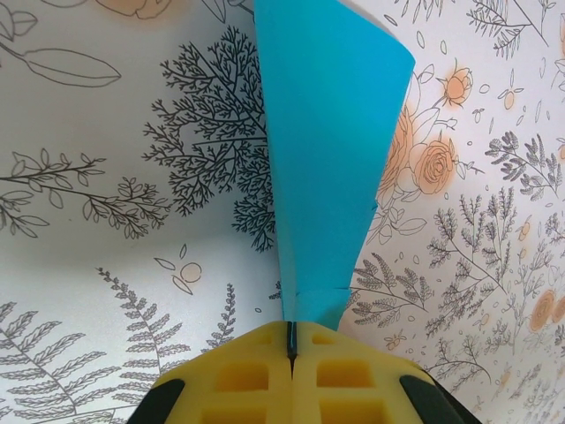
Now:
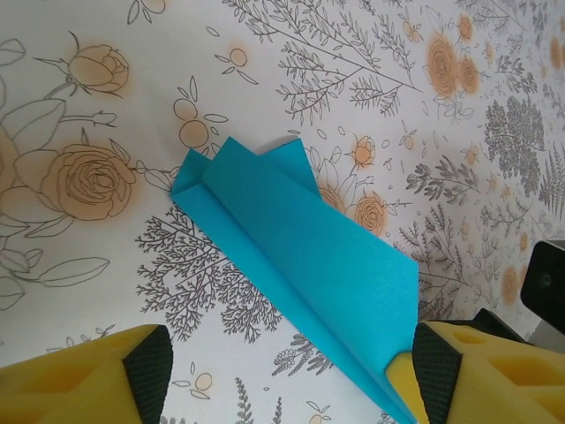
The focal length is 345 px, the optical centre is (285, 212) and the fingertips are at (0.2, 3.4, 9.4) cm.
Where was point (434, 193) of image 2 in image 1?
[512, 173]
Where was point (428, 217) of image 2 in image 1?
[494, 198]
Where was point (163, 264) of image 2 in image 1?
[186, 111]
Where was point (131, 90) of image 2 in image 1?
out of view
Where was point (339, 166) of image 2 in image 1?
[425, 90]
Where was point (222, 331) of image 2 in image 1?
[229, 224]
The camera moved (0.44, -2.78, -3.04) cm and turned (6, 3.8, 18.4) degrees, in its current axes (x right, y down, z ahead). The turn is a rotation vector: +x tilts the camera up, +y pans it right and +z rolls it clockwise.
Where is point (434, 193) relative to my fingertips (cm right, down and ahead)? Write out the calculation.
Same point in image 1: (512, 173)
Lens distortion: small
Without the rotation = (512, 173) rotated by (-6, -3.8, -18.4) degrees = (461, 147)
Parallax in y = 147 - 193 = -46 px
Pixels from centre = 147 - 212 = -65 px
Depth = (focal length * move down - pixels from centre * move ahead) / parallax = (345 * (-2.78) - (-65) * (-3.04)) / (-46) = (-959.1 - 197.6) / (-46) = -1156.7 / (-46) = 25.1 cm
Right of the camera = (x - centre x) * depth / focal length = (434 - 285) * 25.1 / 345 = 10.8 cm
Down from the camera = (y - centre y) * depth / focal length = (193 - 212) * 25.1 / 345 = -1.4 cm
From the fingertips = (right, down, depth) - fingertips = (10.8, -1.4, 25.1) - (0.2, 3.4, 9.4) = (10.6, -4.8, 15.7) cm
Would the fingertips close on that exact spot? no
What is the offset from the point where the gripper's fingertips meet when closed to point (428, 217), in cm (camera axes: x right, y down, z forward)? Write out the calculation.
Same point in image 1: (494, 198)
Lens distortion: small
Without the rotation = (494, 198) rotated by (-6, -3.8, -18.4) degrees = (454, 174)
Parallax in y = 174 - 217 = -43 px
Pixels from centre = 174 - 212 = -38 px
Depth = (focal length * move down - pixels from centre * move ahead) / parallax = (345 * (-2.78) - (-38) * (-3.04)) / (-43) = (-959.1 - 115.52) / (-43) = -1074.62 / (-43) = 25.0 cm
Right of the camera = (x - centre x) * depth / focal length = (428 - 285) * 25.0 / 345 = 10.4 cm
Down from the camera = (y - centre y) * depth / focal length = (217 - 212) * 25.0 / 345 = 0.4 cm
From the fingertips = (right, down, depth) - fingertips = (10.4, 0.4, 25.0) - (0.2, 3.4, 9.4) = (10.2, -3.0, 15.6) cm
Would the fingertips close on that exact spot? no
